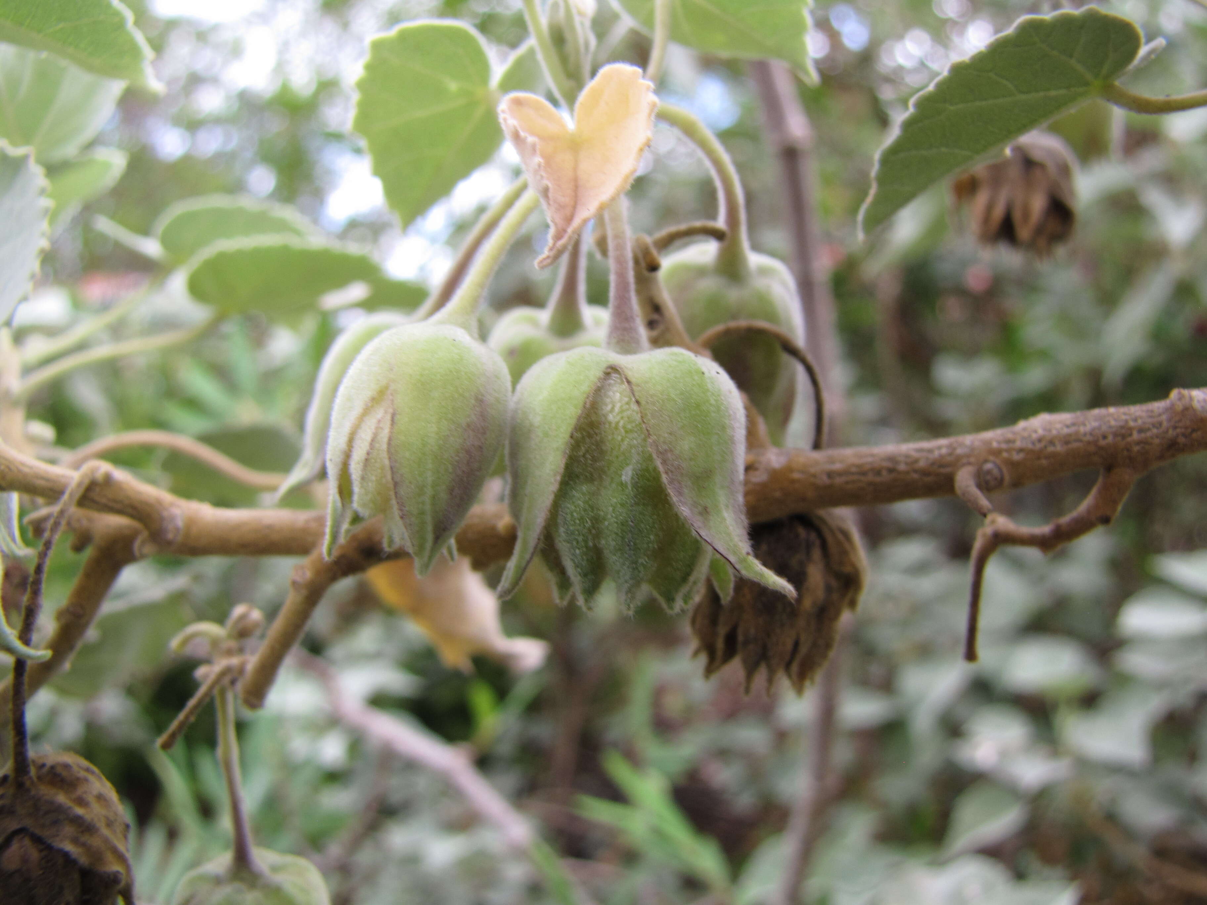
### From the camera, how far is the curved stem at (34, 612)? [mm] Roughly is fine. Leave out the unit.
98

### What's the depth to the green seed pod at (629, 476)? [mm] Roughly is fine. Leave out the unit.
97

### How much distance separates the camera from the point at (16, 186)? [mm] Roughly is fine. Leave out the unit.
111

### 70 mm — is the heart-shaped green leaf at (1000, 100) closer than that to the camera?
No

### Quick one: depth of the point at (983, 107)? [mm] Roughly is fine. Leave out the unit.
111

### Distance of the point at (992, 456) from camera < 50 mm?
No

